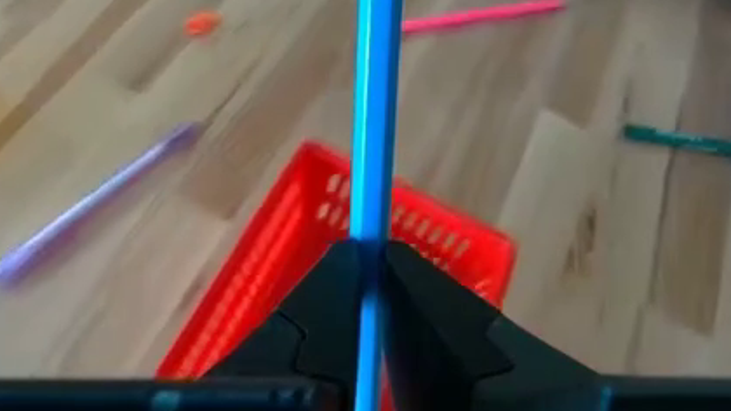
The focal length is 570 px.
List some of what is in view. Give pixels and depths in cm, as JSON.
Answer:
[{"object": "blue pencil", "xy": [376, 46], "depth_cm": 9.3}]

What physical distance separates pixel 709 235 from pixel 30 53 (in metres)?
0.43

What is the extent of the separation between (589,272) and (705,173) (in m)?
0.12

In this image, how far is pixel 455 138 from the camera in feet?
1.16

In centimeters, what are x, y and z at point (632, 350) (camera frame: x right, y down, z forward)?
(14.1, 7.7, 31.4)

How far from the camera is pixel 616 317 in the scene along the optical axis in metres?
0.32

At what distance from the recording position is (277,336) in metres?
0.07

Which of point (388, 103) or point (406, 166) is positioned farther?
point (406, 166)

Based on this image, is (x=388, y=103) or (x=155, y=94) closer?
(x=388, y=103)

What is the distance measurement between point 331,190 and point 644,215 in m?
0.20

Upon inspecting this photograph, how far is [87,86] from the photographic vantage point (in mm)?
324

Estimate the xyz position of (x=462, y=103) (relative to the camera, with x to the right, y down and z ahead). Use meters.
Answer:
(0.062, -0.066, 0.368)

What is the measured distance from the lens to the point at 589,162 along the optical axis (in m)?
0.36

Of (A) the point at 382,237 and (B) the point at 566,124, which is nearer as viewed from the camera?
(A) the point at 382,237

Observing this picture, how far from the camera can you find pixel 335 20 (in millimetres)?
380

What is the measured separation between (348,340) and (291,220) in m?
0.22

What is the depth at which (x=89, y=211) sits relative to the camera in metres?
0.29

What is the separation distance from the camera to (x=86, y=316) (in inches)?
10.62
